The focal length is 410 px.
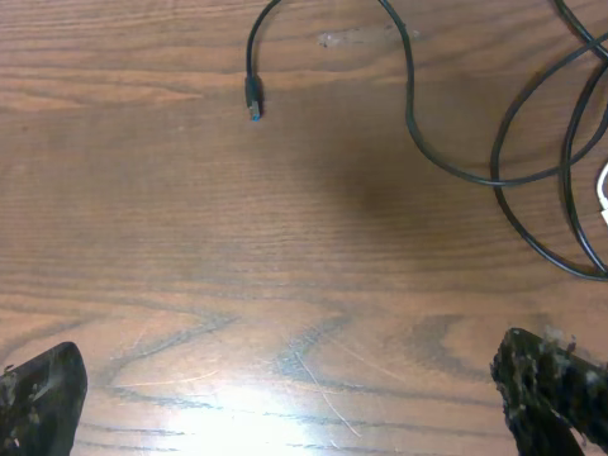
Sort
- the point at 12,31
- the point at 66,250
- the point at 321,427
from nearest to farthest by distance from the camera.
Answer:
the point at 321,427
the point at 66,250
the point at 12,31

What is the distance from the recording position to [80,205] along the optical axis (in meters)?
0.323

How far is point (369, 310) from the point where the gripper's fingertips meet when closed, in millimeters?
208

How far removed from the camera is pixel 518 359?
8.9cm

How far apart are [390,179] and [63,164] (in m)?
0.268

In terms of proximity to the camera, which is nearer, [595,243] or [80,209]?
[595,243]

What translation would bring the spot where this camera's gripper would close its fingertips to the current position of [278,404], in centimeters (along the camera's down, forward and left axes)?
(8.9, 19.0, 1.2)

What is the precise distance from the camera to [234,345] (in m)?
0.295

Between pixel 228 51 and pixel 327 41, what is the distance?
0.084m

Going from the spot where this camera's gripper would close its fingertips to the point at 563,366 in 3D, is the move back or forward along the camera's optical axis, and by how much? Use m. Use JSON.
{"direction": "back", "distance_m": 0.018}

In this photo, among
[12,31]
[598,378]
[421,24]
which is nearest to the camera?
[598,378]

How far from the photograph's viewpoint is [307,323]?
296mm

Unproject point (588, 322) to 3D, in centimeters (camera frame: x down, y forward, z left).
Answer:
(6.3, 28.6, -19.0)

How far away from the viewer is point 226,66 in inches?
13.46

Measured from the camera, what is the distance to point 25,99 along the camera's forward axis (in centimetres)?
34.7

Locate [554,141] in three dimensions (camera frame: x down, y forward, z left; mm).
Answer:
(-64, 314, -185)

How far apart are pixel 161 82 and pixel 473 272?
11.41 inches

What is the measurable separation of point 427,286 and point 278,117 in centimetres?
17.3

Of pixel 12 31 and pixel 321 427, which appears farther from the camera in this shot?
pixel 12 31

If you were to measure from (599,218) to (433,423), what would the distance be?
0.184 m

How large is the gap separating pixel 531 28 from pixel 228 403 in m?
0.369

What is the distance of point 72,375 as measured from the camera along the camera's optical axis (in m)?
0.088

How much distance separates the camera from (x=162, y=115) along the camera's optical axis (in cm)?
33.6

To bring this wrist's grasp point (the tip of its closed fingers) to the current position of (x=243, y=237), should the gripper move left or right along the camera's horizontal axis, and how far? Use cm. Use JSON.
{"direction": "left", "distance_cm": 4.0}

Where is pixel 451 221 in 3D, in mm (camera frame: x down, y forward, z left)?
(-5, 305, -107)

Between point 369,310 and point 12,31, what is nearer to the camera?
point 369,310

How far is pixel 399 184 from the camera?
31.3 cm
